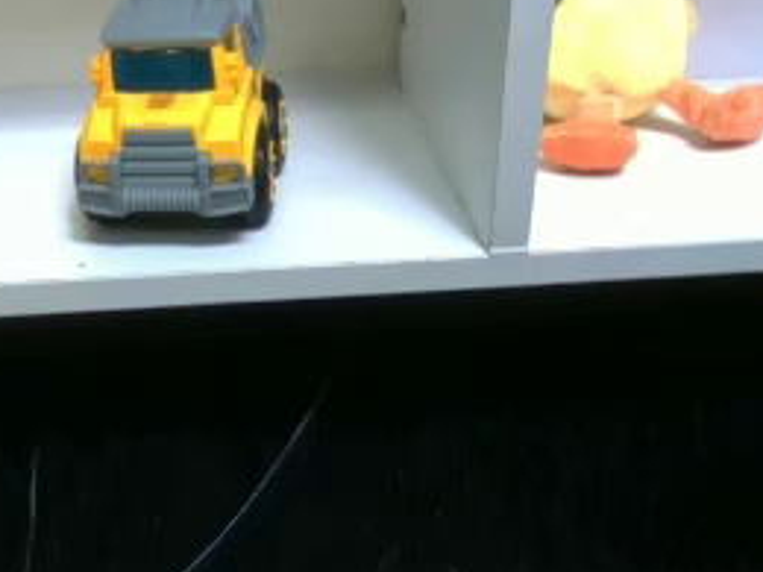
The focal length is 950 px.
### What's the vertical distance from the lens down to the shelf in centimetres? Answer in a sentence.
The camera is at 15.0 centimeters.

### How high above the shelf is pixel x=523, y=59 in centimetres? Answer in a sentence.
Its height is 5.9 centimeters.

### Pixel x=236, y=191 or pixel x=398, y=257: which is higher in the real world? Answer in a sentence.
Pixel x=236, y=191 is higher.

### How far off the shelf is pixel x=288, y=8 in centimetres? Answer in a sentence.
It's 2.9 centimeters up.

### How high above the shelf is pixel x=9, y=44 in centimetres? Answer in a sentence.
It's 1.9 centimeters up.

